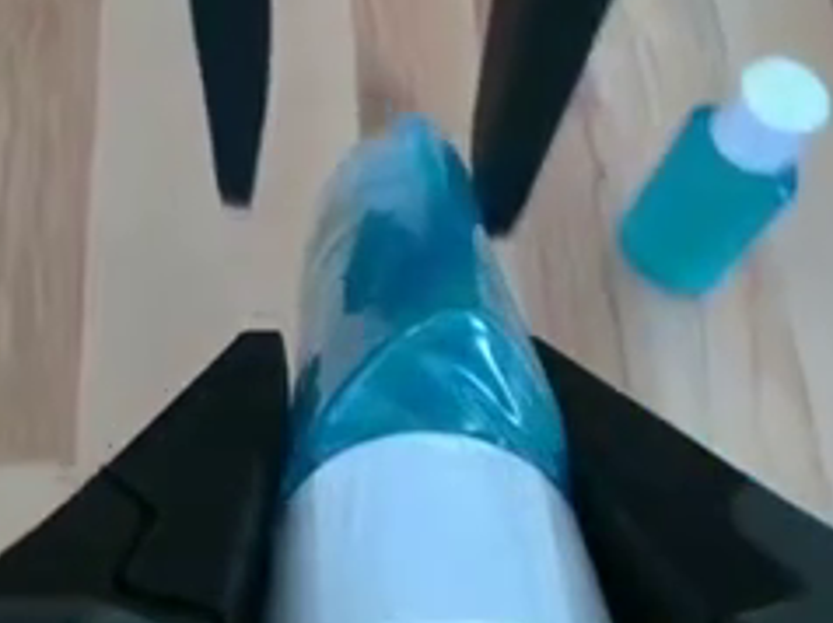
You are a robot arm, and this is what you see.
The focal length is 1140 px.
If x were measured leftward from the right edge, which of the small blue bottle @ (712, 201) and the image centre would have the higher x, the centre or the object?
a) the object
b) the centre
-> b
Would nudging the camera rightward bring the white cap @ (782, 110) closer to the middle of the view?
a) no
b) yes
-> b
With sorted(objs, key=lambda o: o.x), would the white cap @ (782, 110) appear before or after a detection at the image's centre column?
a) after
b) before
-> a
